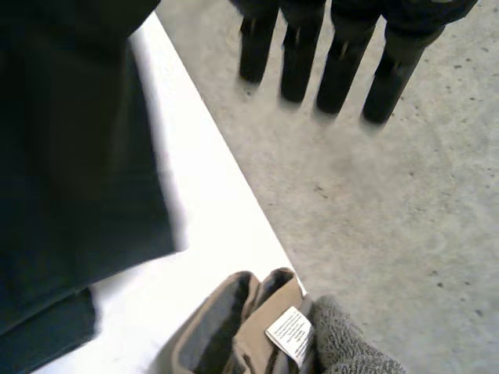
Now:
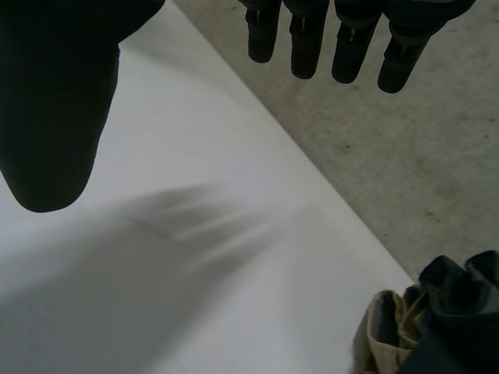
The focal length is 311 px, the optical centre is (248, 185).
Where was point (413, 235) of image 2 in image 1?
[298, 209]
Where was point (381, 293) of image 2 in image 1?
[236, 276]
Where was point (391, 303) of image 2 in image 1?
[243, 290]
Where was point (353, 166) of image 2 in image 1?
[251, 119]
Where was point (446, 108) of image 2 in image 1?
[362, 73]
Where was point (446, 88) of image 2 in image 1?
[367, 50]
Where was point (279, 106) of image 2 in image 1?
[178, 23]
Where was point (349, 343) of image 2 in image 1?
[152, 354]
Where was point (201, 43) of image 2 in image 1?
out of view
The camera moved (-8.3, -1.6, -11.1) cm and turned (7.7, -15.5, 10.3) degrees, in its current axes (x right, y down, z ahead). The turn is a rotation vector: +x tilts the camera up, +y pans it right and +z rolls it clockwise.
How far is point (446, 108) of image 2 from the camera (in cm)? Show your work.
Same point in image 1: (362, 73)
Lens distortion: small
Without the rotation = (362, 73) rotated by (-7.7, 15.5, -10.3) degrees = (440, 78)
Shift in y = 78 - 108 = -30 px
Pixels from centre = 78 - 185 = -107 px
Depth = (focal length * move down - pixels from centre * move ahead) / shift = (311 * (-1.6) - (-107) * (-11.1)) / (-30) = (-497.6 - 1187.7) / (-30) = -1685.3 / (-30) = 56.2 cm
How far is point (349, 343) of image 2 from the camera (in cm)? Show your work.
Same point in image 1: (152, 354)
Lens distortion: small
Without the rotation = (152, 354) rotated by (-7.7, 15.5, -10.3) degrees = (271, 414)
Shift in x = 271 - 349 = -78 px
Pixels from centre = 271 - 248 = 23 px
Depth = (focal length * move right - pixels from centre * move ahead) / shift = (311 * (-8.3) - 23 * (-11.1)) / (-78) = (-2581.3 - (-255.3)) / (-78) = -2326 / (-78) = 29.8 cm
